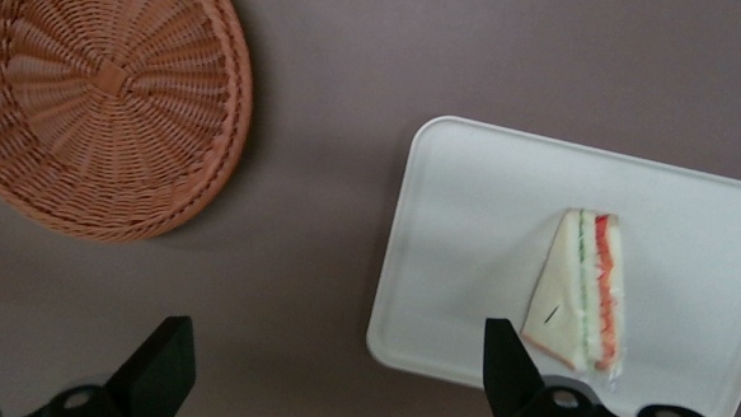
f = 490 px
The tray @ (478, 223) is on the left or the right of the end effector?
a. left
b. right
b.
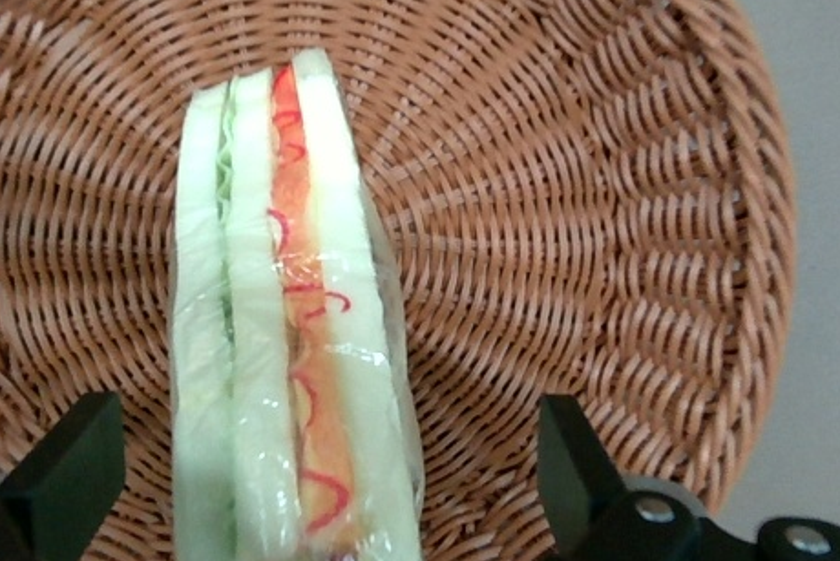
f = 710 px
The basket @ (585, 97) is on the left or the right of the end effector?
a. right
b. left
a.
